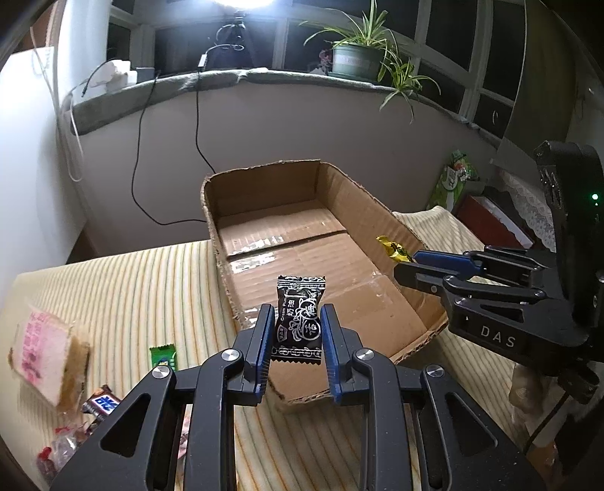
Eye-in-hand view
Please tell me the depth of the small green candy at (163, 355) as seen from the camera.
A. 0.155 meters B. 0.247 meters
A.
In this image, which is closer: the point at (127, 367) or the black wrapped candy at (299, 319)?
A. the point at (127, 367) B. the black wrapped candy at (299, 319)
B.
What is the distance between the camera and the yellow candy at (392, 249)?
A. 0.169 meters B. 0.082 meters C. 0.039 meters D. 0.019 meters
A.
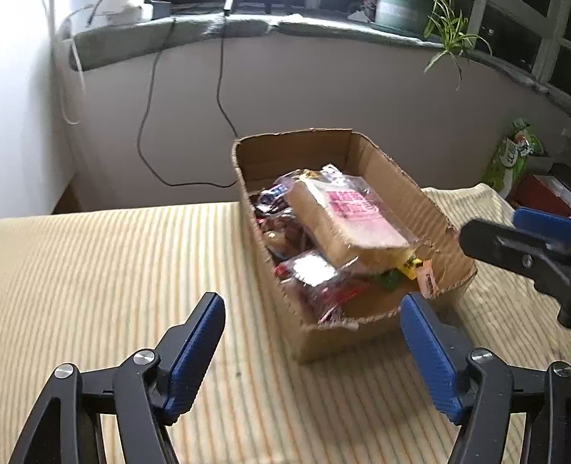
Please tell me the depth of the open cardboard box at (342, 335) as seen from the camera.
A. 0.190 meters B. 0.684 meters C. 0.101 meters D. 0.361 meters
A.
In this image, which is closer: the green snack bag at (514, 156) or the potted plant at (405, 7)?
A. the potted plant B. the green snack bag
A.
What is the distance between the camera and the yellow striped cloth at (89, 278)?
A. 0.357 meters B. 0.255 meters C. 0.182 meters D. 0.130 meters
B.
